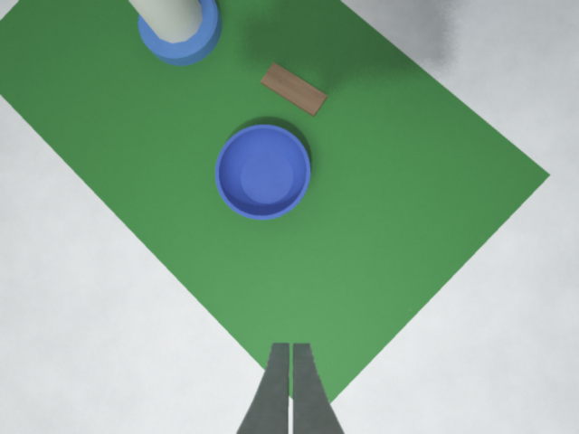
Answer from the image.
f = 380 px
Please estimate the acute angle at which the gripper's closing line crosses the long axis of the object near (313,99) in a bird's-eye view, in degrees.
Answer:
34°
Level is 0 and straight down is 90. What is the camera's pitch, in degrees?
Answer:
82°
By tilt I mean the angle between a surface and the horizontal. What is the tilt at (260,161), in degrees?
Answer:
0°
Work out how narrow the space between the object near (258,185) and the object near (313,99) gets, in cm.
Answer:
3.8 cm
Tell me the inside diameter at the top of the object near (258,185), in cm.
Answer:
8.8 cm
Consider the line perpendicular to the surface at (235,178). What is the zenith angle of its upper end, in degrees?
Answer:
43°
